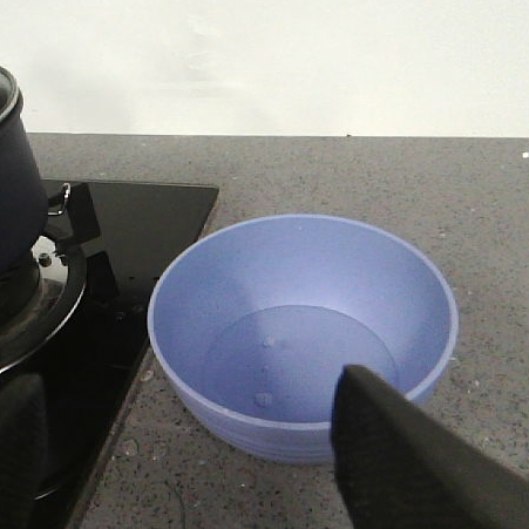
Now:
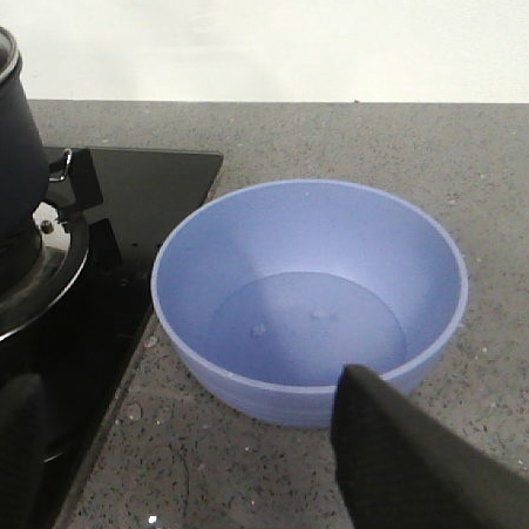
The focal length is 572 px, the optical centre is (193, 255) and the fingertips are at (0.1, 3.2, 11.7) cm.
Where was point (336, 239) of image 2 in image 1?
[328, 273]
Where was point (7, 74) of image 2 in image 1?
[8, 112]
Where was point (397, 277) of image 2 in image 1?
[388, 311]
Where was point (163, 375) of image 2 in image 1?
[159, 410]
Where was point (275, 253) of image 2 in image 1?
[269, 287]
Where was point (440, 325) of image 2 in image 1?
[432, 359]
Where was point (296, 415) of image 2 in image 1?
[291, 451]
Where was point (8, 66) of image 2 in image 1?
[9, 105]
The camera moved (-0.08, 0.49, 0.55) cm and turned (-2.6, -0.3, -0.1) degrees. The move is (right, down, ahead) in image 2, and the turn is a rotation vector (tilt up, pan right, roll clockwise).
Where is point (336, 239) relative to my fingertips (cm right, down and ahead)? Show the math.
Same point in image 1: (328, 273)
Lens distortion: small
With the camera's turn undone = (328, 273) rotated by (2.6, 0.3, 0.1) degrees = (331, 247)
Shift in y = 247 - 239 = 8 px, too small to triangulate
Depth ≈ 34.1 cm
Right of the camera = (x - centre x) · depth / focal length = (336 - 193) · 34.1 / 572 = 8.5 cm
Down from the camera = (y - centre y) · depth / focal length = (239 - 255) · 34.1 / 572 = -1.0 cm
Offset = (right, down, depth) - fingertips = (8.5, -1.0, 34.1) - (0.1, 3.2, 11.7) = (8.4, -4.2, 22.4) cm
Between the fingers? no
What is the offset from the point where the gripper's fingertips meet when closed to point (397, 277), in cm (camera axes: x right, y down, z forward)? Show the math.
Same point in image 1: (388, 311)
Lens distortion: small
With the camera's turn undone = (388, 311) rotated by (2.6, 0.3, 0.1) degrees = (391, 285)
Shift in y = 285 - 277 = 8 px, too small to triangulate
Depth ≈ 31.1 cm
Right of the camera = (x - centre x) · depth / focal length = (397 - 193) · 31.1 / 572 = 11.1 cm
Down from the camera = (y - centre y) · depth / focal length = (277 - 255) · 31.1 / 572 = 1.2 cm
Offset = (right, down, depth) - fingertips = (11.1, 1.2, 31.1) - (0.1, 3.2, 11.7) = (11.0, -2.0, 19.4) cm
Between the fingers? no
